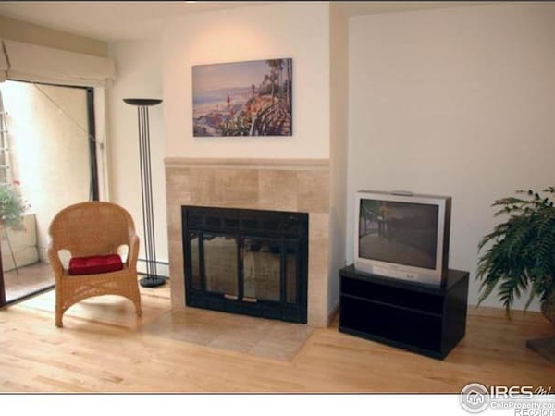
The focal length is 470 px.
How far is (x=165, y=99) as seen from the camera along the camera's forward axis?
10.0 ft

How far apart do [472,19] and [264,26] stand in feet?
4.03

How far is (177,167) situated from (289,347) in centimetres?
137

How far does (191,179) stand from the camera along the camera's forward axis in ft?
10.1

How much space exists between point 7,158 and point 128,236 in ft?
3.14

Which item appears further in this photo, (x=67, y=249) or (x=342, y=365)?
(x=67, y=249)

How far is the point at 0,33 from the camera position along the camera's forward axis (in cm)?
224

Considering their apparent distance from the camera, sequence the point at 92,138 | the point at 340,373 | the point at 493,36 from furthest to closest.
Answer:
1. the point at 92,138
2. the point at 493,36
3. the point at 340,373

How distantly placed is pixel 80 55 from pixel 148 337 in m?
2.05

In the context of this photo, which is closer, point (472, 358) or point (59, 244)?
point (472, 358)

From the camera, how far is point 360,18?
2.97 meters

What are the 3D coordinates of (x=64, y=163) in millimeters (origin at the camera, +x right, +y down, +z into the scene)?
(-1643, -346, 3605)

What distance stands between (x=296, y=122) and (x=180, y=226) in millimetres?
1081

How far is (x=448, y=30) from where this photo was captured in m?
2.82

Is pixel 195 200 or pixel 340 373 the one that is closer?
pixel 340 373

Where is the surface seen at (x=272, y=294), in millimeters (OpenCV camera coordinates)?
(-33, 554, 2998)

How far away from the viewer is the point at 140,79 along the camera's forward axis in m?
3.66

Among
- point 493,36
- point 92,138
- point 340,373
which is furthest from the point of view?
point 92,138

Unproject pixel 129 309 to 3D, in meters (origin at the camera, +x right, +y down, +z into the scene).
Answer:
(-1.01, 0.69, 3.18)

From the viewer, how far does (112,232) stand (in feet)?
10.9

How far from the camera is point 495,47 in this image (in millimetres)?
2736

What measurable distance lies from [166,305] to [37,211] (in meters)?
1.18

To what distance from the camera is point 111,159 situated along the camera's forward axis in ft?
12.8
